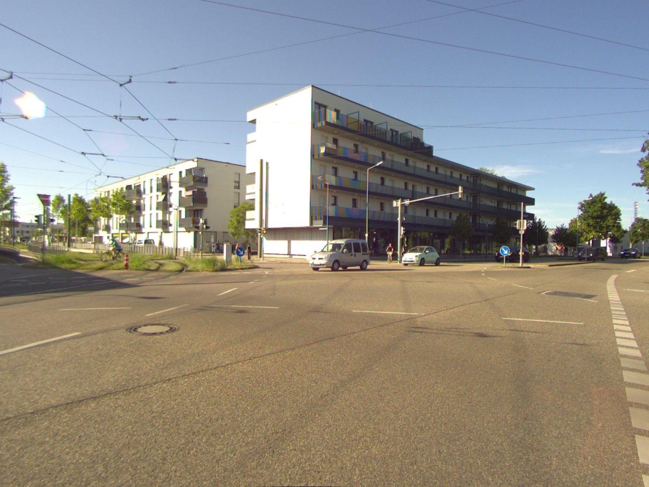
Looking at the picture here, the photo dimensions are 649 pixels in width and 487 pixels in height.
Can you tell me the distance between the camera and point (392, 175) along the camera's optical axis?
4925 centimetres

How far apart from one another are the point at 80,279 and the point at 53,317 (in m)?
8.86

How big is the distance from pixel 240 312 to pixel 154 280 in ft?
29.2

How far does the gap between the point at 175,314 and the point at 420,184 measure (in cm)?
5011

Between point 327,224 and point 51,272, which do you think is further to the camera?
point 327,224

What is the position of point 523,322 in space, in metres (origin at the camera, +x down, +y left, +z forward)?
(1.39, -3.67, 7.57)

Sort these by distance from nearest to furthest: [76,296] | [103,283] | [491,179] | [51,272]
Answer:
[76,296] → [103,283] → [51,272] → [491,179]

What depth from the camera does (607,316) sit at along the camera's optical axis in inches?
332

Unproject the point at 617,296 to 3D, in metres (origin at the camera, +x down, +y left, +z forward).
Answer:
(1.41, -8.10, 11.48)

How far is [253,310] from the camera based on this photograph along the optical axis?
7764mm

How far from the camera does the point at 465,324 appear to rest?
7.18 meters

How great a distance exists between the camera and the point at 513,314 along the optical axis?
27.1 ft

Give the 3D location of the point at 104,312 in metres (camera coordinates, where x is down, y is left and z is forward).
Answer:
(1.26, 4.21, 7.42)

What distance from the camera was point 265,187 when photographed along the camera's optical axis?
4364cm

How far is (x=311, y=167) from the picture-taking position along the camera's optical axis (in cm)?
3929

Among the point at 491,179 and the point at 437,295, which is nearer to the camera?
the point at 437,295

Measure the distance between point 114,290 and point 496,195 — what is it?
69.0 m

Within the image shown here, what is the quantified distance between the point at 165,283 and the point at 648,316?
13.0 meters

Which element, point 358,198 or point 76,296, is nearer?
point 76,296

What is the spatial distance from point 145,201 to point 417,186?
46341 mm

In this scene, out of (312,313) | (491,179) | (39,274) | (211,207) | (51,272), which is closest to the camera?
(312,313)

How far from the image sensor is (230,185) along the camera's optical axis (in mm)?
61108

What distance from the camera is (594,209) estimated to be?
2468 inches
